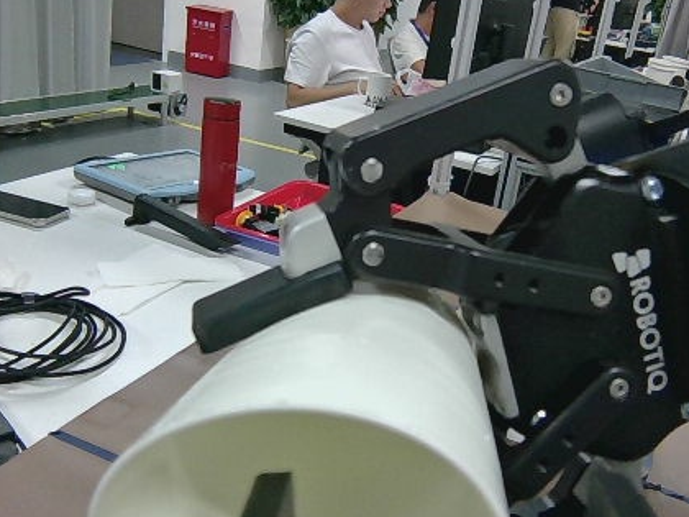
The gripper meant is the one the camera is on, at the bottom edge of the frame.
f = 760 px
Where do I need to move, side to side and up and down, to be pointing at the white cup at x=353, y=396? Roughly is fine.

Left by 2 centimeters and up by 3 centimeters

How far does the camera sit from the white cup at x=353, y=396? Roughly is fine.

13 centimeters

